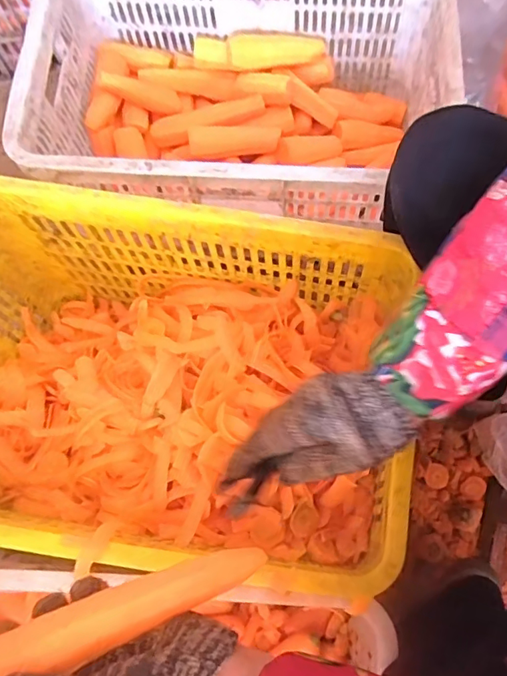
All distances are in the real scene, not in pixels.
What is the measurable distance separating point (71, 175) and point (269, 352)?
306 millimetres

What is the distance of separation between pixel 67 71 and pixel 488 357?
2.300 feet

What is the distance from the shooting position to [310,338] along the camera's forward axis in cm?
60.5

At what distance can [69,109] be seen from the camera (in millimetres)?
742

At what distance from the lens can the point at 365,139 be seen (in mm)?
831

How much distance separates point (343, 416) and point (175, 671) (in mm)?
174

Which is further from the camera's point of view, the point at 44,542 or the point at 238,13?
the point at 238,13

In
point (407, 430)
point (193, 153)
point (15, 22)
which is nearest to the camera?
point (407, 430)

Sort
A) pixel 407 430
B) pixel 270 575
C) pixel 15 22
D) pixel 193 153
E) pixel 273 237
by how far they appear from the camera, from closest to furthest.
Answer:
pixel 407 430 < pixel 270 575 < pixel 273 237 < pixel 193 153 < pixel 15 22

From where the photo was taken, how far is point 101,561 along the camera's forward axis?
429 mm

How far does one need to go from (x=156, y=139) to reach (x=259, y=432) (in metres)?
0.612

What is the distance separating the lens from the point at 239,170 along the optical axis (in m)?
0.584

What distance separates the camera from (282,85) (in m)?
0.768

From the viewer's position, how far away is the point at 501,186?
300 mm

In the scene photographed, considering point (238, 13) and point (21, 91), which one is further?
point (238, 13)

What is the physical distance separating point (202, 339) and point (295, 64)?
48.0 cm

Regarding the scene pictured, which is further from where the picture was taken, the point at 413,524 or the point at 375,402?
the point at 413,524

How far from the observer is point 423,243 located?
447 mm

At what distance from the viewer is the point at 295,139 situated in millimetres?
787

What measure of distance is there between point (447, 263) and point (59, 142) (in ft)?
1.916

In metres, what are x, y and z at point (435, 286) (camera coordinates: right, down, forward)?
(0.119, -0.033, 0.319)

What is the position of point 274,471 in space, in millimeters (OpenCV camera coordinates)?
(15, 96, 345)

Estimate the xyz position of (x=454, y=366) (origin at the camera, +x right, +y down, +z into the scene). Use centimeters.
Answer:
(12.9, 1.8, 30.6)
